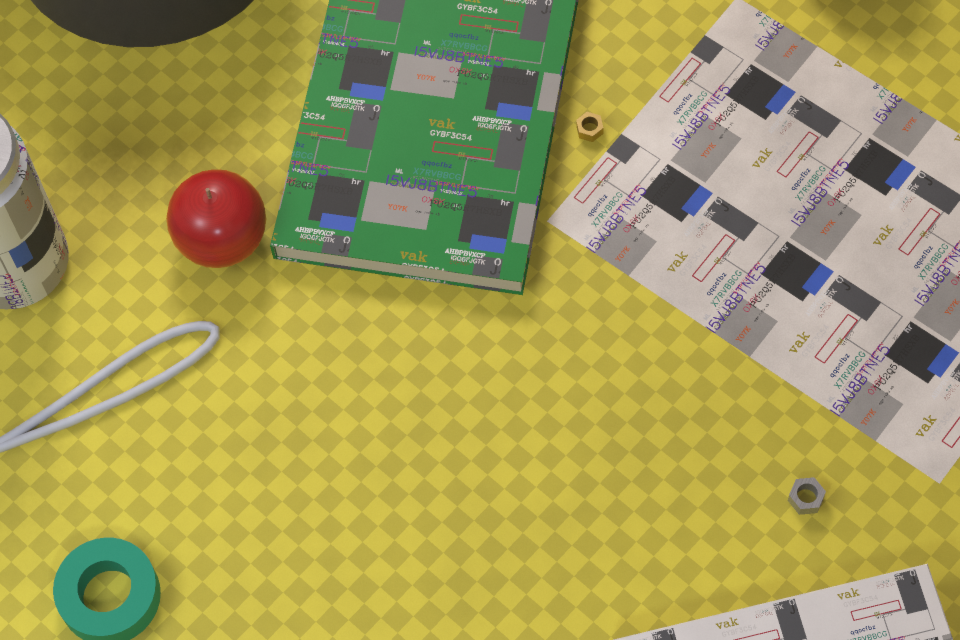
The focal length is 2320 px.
The nut at pixel x=589, y=119 from point x=216, y=7, distance, in cm?
=> 26 cm
distance from camera to the nut at pixel x=589, y=119, in cm?
=> 151 cm
i need the depth for point x=709, y=138
(in cm)
=> 151 cm
From this vantage point, how far off is point x=119, y=376, in cm?
=> 145 cm
